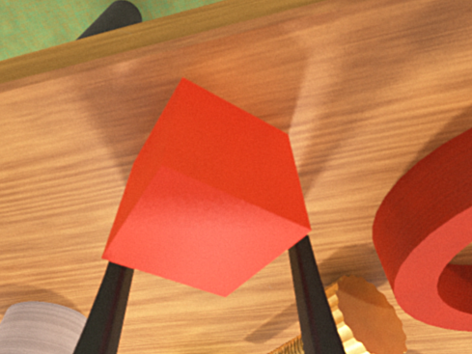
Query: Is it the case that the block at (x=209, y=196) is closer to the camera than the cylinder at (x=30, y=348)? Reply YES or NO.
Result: YES
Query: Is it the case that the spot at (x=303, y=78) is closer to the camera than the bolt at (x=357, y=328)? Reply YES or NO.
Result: YES
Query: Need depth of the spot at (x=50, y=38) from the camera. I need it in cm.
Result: 83.5
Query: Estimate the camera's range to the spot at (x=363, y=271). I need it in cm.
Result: 16.3
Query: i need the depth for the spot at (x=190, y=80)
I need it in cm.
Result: 9.2
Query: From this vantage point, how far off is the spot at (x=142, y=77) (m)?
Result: 0.091
